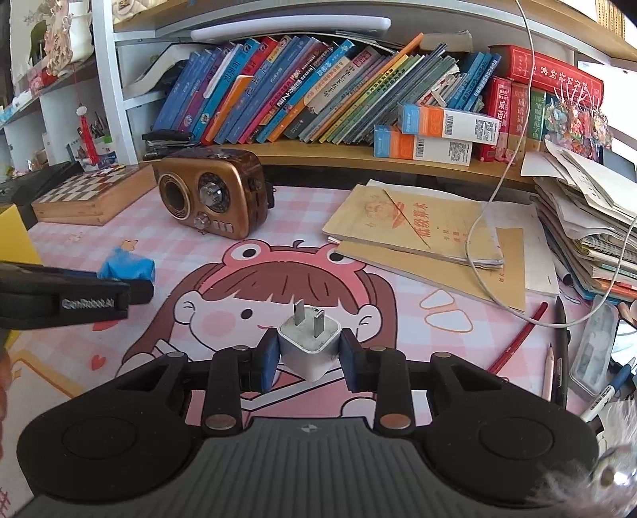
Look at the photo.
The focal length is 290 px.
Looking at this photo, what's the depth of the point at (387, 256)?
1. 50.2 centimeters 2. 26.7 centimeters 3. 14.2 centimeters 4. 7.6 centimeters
2.
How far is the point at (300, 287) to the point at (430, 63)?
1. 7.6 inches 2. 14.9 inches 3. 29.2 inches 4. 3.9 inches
2.
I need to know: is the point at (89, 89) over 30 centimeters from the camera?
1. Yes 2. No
1.
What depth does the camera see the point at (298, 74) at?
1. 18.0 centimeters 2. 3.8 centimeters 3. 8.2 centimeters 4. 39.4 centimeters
4.
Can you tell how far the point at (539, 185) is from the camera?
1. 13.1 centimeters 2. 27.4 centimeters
2.
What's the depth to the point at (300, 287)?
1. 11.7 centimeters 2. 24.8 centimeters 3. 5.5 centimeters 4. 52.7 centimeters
2.
